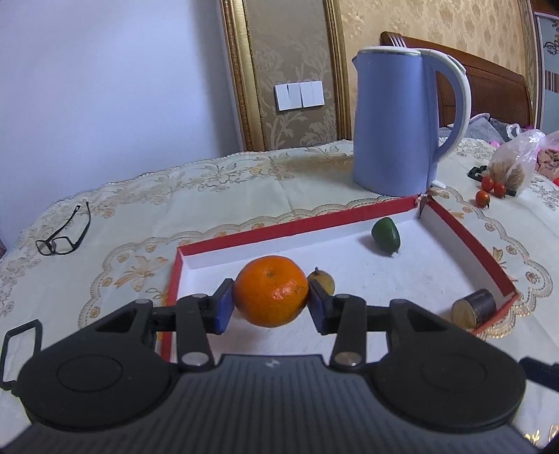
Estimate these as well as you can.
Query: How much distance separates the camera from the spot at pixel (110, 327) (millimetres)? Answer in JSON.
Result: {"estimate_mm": 75}
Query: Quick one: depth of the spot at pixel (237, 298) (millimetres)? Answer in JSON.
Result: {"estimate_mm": 138}
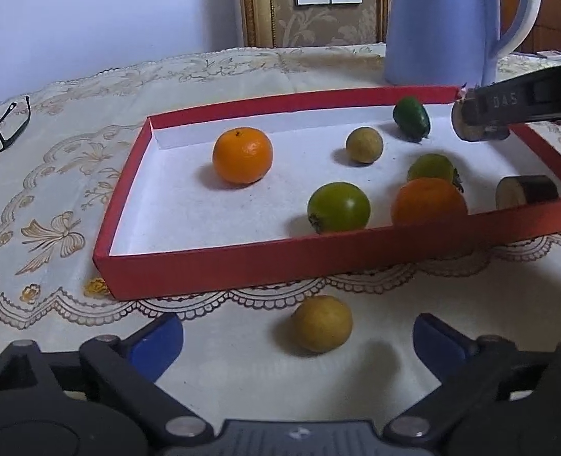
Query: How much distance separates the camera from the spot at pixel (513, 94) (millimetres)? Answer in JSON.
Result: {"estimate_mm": 149}
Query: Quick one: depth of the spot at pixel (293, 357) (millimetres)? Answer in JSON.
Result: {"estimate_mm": 171}
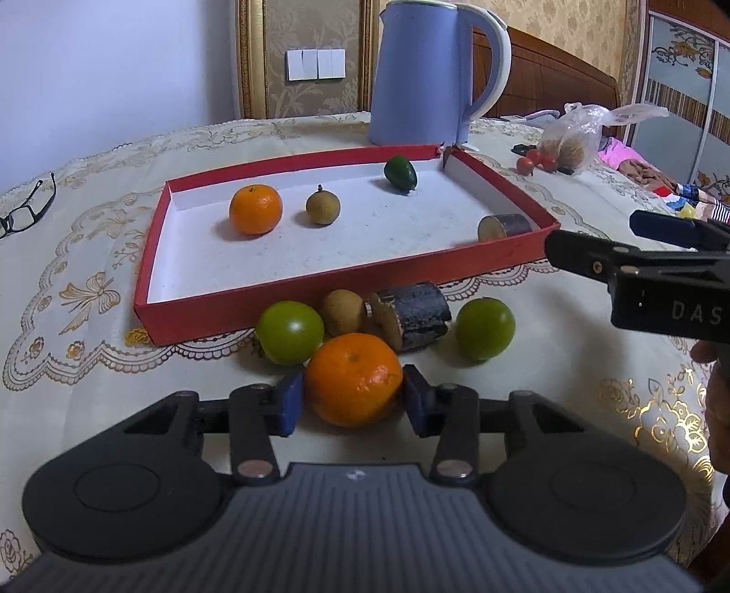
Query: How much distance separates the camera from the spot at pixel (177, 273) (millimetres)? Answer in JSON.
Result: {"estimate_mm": 233}
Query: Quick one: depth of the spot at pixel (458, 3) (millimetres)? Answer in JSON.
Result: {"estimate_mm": 319}
